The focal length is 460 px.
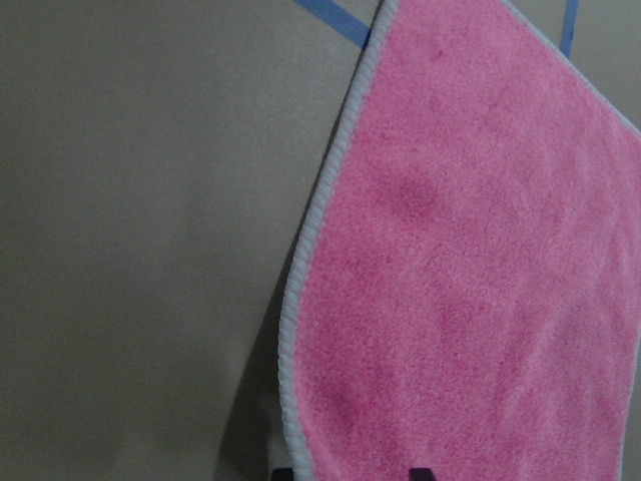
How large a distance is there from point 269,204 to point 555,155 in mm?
168

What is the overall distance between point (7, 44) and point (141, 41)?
36 millimetres

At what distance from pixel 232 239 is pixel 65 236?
5.0 cm

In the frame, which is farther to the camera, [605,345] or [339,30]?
[605,345]

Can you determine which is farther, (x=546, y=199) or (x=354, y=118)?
(x=546, y=199)

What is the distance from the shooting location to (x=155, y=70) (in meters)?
0.15

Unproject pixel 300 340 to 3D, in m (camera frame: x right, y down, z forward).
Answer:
(-0.007, 0.035, 0.165)

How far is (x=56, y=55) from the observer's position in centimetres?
13.3

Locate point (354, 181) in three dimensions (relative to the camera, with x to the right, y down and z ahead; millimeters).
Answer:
(13, -24, 181)

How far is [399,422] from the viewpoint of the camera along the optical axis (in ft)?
0.60

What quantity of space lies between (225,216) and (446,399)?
12.1 cm

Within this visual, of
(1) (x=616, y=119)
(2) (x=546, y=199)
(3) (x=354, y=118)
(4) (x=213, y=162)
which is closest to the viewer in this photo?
(4) (x=213, y=162)

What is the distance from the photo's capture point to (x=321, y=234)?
172mm

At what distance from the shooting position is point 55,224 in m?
0.13

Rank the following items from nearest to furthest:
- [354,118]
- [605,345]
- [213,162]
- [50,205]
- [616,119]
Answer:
1. [50,205]
2. [213,162]
3. [354,118]
4. [605,345]
5. [616,119]

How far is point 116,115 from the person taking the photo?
0.14 m

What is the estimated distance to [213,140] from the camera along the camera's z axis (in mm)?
156

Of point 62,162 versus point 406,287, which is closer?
point 62,162

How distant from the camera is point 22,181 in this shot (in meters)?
0.13

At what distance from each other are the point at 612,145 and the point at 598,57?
0.05 m

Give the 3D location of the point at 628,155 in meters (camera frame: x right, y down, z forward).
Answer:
(0.192, -0.054, 0.288)

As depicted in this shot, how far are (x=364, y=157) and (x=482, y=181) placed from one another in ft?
0.22

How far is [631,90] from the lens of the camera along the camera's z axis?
29.5cm
